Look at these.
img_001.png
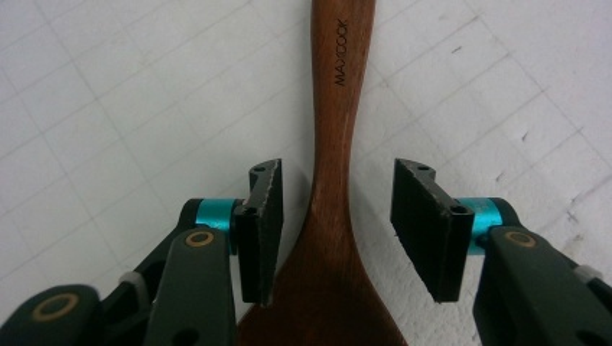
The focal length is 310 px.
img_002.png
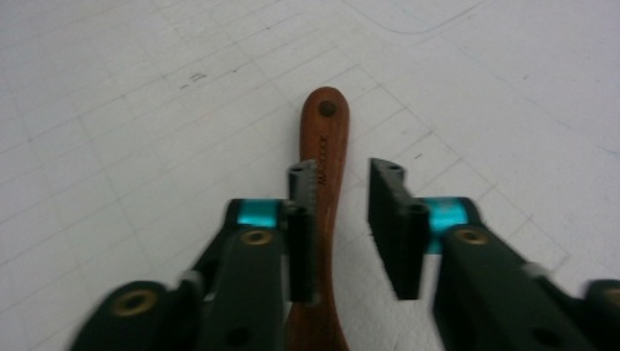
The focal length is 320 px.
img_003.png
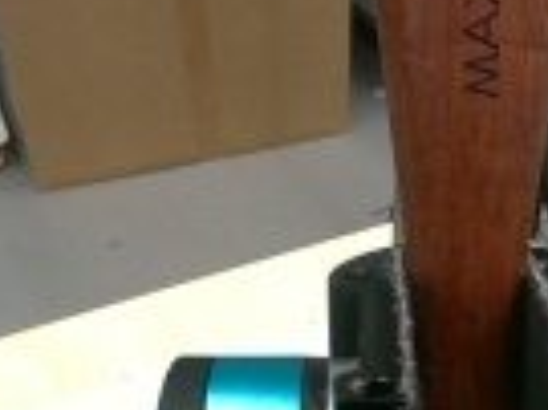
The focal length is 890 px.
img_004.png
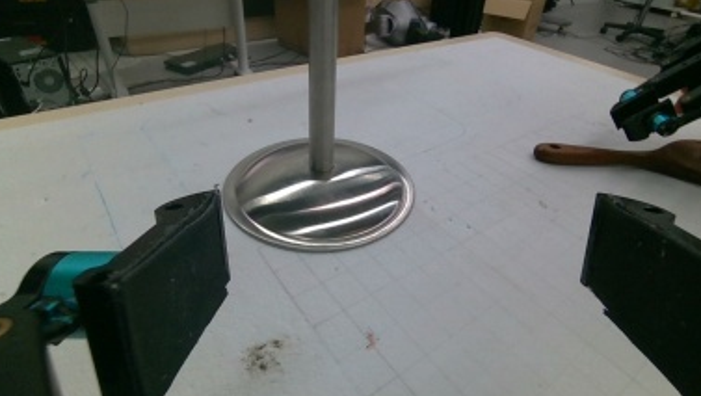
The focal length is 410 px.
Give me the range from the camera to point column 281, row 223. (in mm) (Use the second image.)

76

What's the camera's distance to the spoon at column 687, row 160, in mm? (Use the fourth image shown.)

362

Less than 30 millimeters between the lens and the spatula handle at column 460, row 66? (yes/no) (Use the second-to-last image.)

no

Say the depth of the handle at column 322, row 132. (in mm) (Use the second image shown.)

142

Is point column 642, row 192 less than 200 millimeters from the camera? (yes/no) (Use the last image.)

no

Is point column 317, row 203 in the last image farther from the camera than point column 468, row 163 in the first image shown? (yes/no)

yes

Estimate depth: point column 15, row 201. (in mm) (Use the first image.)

115

